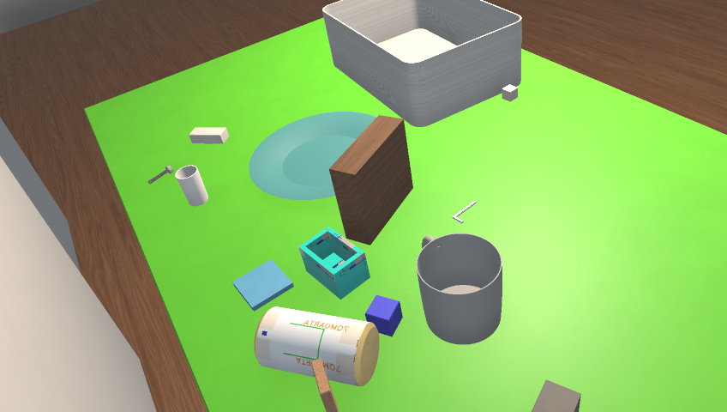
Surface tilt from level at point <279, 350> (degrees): 56
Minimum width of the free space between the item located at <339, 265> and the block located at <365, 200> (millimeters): 27
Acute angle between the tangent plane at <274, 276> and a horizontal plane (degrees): 0
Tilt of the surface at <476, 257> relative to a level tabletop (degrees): 89
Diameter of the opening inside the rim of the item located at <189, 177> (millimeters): 32
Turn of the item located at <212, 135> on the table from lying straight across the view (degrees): 15
